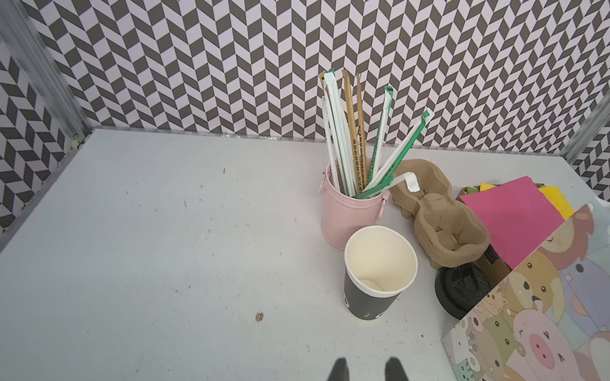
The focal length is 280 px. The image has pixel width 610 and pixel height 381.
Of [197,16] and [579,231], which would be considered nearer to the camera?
[579,231]

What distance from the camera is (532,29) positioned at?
51.5 centimetres

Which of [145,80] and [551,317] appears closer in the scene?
[551,317]

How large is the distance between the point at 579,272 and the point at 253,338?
352 mm

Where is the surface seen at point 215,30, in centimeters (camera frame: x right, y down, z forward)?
(-14.5, -25.9, 55.0)

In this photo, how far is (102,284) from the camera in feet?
1.367

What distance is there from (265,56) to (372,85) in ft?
0.720

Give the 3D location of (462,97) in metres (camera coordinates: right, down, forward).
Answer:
(0.373, -0.205, 0.607)

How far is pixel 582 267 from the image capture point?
165 mm

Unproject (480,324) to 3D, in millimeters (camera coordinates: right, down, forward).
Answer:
(199, 142, 273)

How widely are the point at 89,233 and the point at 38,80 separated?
29.7cm

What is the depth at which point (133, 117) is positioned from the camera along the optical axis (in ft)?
2.185

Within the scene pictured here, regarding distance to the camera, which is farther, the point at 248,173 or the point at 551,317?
the point at 248,173

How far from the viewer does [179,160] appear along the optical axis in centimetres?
58.4

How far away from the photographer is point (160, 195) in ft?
1.723

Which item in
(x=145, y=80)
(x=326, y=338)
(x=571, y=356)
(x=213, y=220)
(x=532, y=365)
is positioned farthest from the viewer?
(x=145, y=80)

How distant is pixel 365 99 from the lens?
614mm

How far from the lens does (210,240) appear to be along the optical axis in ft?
1.524

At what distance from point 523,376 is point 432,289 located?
19.1 centimetres

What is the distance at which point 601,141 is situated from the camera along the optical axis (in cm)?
63.2

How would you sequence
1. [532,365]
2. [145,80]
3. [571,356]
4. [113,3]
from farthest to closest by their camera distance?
[145,80]
[113,3]
[532,365]
[571,356]

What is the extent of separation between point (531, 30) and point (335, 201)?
1.781ft

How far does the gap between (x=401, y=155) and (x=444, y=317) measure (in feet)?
0.776
